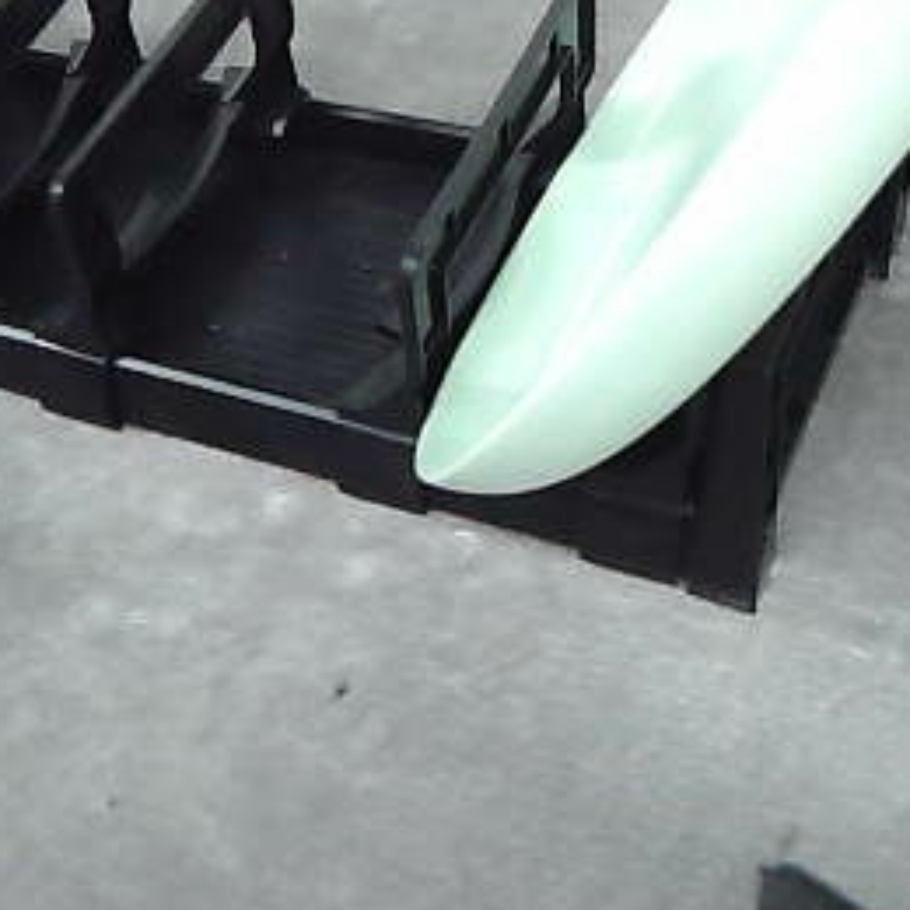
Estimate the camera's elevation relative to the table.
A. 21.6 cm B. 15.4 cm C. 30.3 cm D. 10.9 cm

C.

